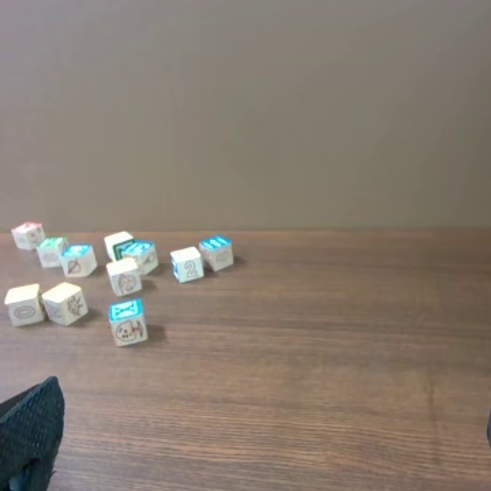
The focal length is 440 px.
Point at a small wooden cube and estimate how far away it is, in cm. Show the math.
Pixel: (64, 300)
Endpoints: (58, 285), (72, 322)
Size in pixels = √((72 - 58)² + (322 - 285)²) = 40 px
True size ≈ 4.1 cm
Distance = focal length · true size / size in pixels = 440 · 4.1 / 40 = 45.1 cm
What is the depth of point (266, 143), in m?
0.599
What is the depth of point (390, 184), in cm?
60.5
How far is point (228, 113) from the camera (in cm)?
58.7
